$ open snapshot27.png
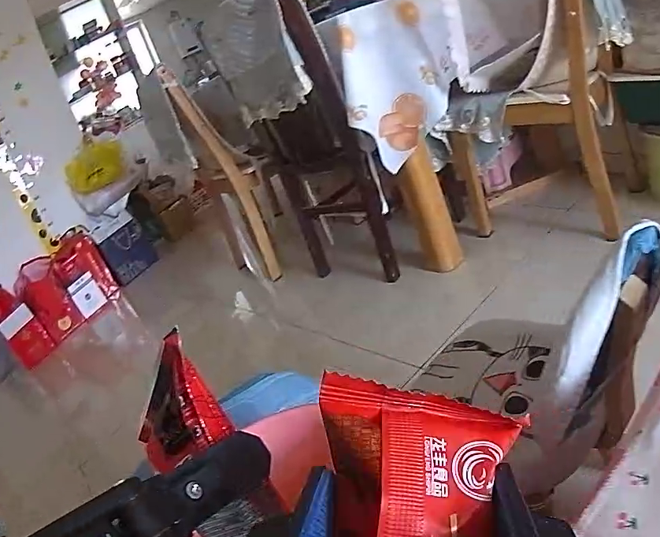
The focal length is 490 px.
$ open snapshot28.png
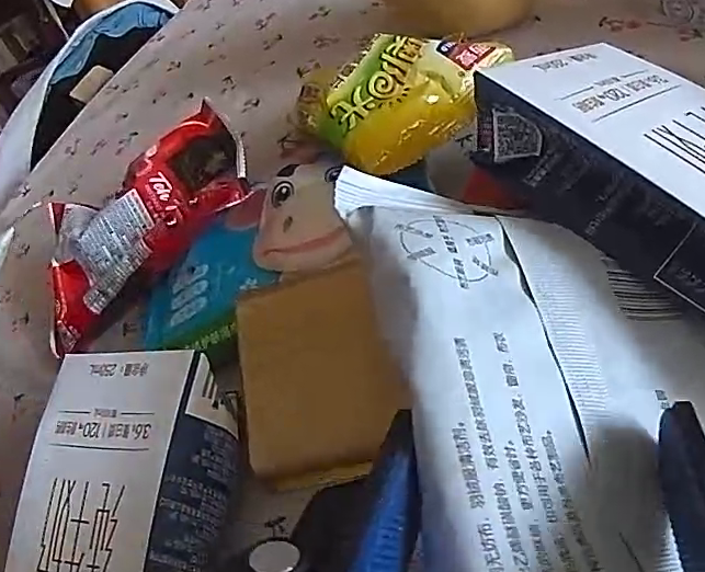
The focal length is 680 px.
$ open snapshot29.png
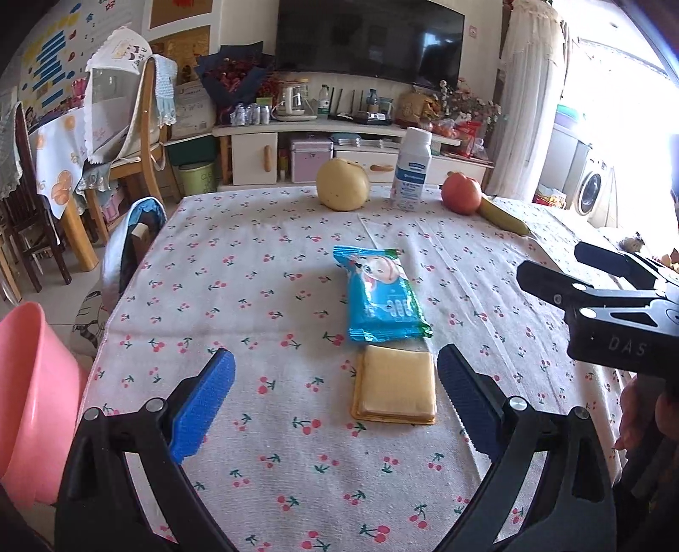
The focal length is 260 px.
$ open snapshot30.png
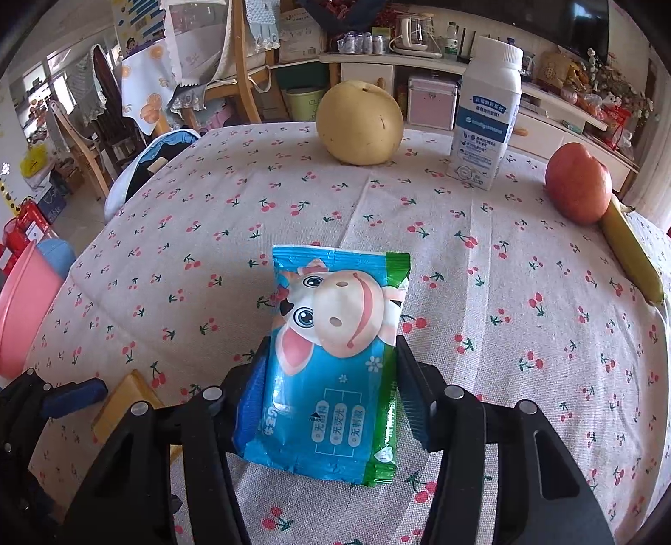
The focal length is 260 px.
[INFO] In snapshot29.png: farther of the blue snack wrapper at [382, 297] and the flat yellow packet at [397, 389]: blue snack wrapper
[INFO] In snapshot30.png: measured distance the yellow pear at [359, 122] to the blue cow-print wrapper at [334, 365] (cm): 18
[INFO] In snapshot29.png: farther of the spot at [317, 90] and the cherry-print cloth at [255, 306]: spot at [317, 90]
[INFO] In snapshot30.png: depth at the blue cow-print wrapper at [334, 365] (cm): 10
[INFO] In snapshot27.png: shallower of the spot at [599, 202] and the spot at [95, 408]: spot at [599, 202]
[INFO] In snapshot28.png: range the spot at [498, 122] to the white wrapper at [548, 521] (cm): 9
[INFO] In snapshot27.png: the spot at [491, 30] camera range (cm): 110
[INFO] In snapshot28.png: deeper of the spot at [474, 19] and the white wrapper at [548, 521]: spot at [474, 19]
